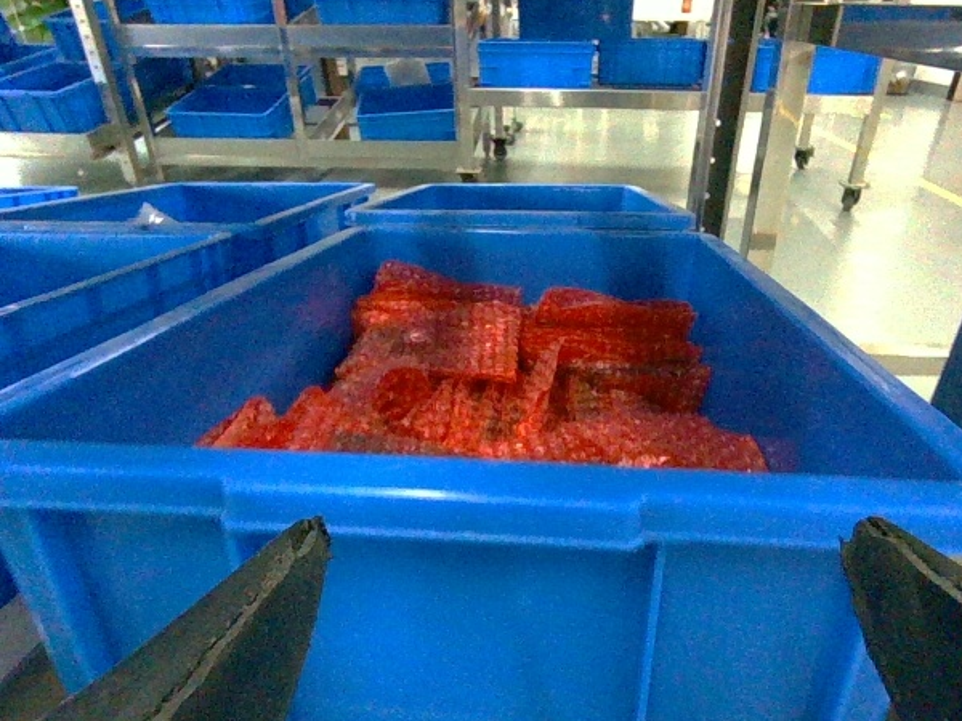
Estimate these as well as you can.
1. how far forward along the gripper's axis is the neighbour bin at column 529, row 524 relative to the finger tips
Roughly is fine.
6cm.
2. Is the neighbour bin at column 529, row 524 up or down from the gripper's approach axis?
Down.
